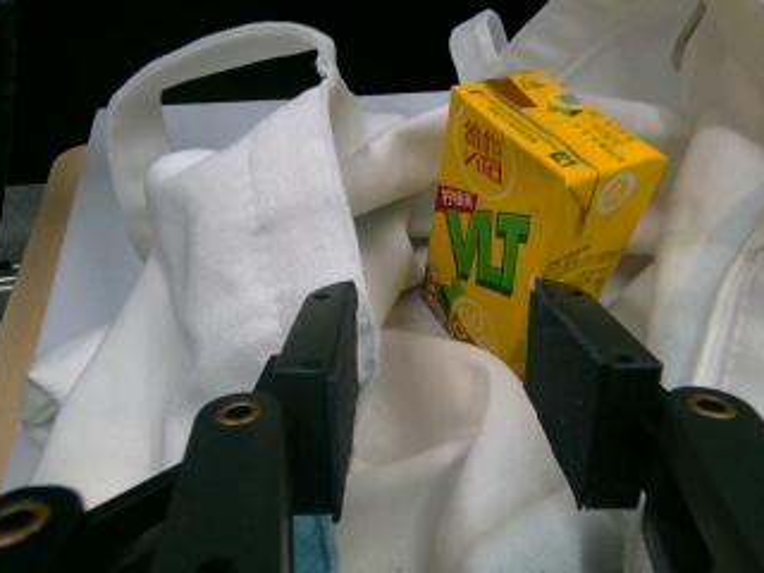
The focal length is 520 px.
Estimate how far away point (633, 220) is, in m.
0.169
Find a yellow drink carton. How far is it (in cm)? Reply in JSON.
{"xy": [550, 173], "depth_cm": 14.8}
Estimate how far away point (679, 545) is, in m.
0.065
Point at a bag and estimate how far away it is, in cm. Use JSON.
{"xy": [743, 302], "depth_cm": 14.3}
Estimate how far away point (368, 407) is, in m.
0.192
